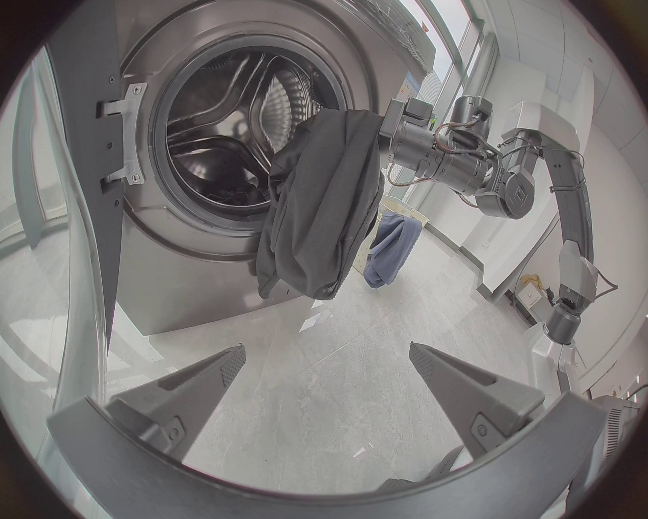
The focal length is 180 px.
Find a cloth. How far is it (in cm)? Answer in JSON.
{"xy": [399, 231], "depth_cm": 63.4}
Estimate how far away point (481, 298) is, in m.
1.187
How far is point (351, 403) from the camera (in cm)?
32.6
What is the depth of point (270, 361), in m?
0.346
